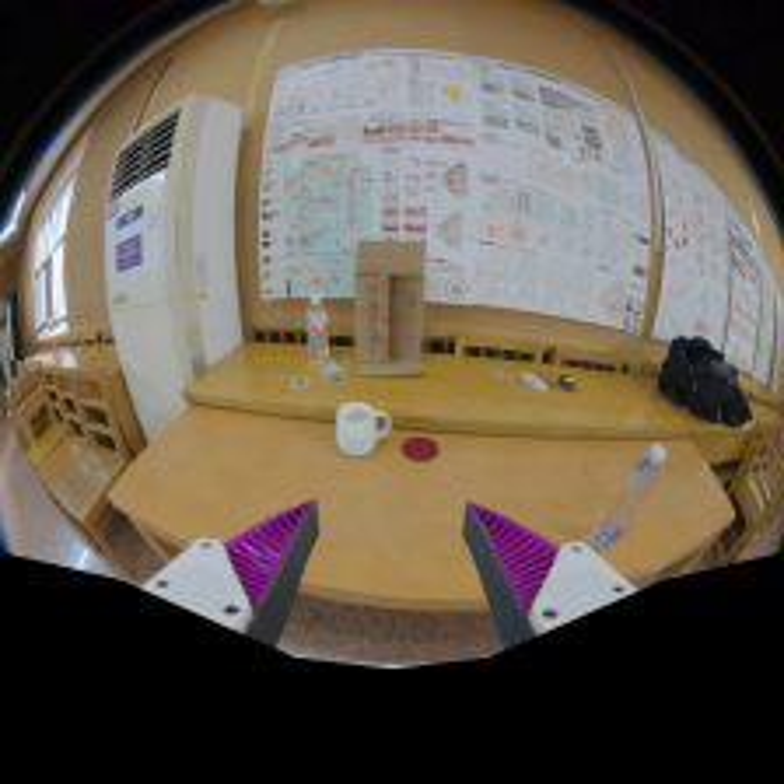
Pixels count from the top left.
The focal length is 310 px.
In the wrist camera image, which vertical direction is the white air conditioner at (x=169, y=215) from the small bottle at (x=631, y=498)? Reply with down or up.
Up.
camera frame: the location of the white mug at (x=358, y=428) relative to the white air conditioner at (x=169, y=215), as left/right, up/down, forward/back distances?
Right: 62.4 cm / down: 62.8 cm / forward: 1.1 cm.
The white air conditioner is staying where it is; to get the small bottle there, must it go farther from the camera or closer to it?
Farther.
